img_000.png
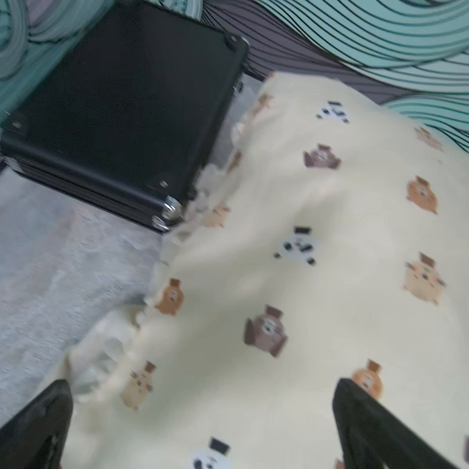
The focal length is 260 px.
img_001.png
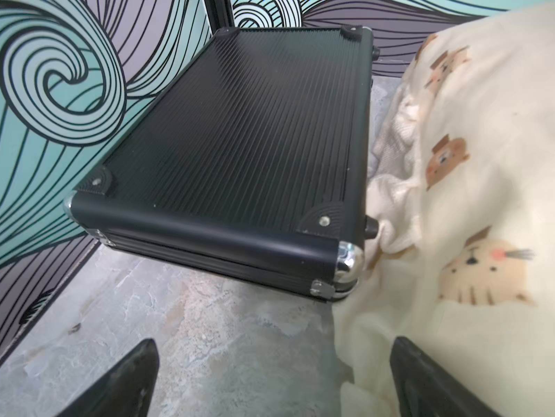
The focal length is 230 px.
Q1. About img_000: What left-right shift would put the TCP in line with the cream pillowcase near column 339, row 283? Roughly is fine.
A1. Around 94 mm to the right.

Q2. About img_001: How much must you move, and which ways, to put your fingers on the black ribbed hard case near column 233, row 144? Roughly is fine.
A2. About 32 mm to the left, 50 mm up and 120 mm forward.

